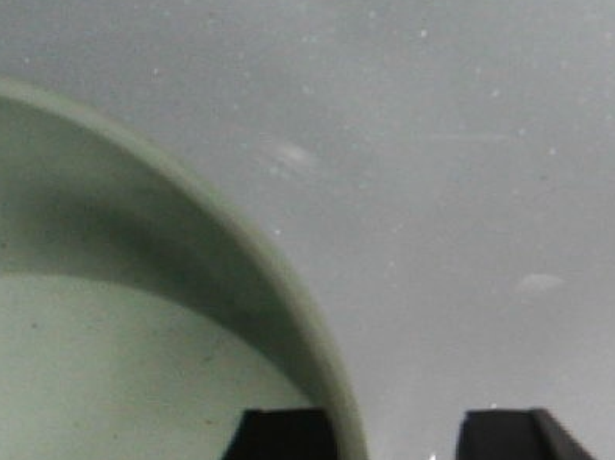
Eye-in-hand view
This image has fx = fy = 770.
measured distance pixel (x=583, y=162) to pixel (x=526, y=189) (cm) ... 1.3
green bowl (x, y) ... (x=42, y=376)
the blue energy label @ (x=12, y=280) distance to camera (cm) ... not visible
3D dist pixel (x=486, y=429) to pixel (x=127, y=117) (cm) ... 10.4
